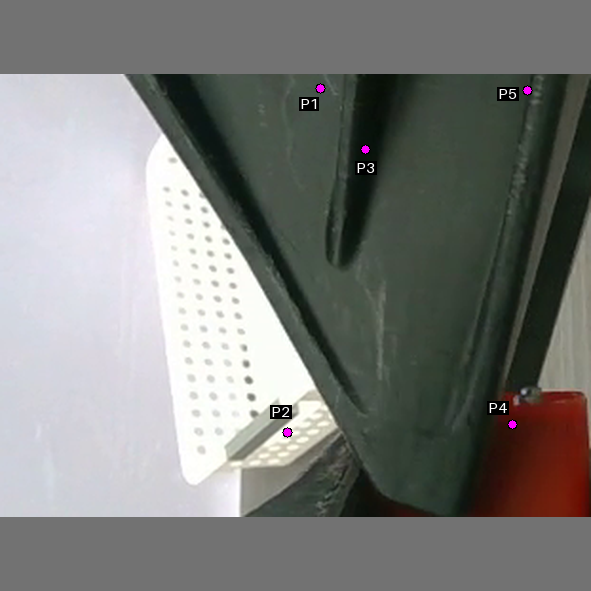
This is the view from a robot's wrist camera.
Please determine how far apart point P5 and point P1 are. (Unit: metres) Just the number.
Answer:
0.025
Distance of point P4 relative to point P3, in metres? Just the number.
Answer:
0.045
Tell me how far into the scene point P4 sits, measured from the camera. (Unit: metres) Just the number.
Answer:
0.114
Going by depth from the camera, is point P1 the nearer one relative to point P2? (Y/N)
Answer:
Y
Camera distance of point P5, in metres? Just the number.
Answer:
0.090
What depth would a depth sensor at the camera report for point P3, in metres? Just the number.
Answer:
0.098
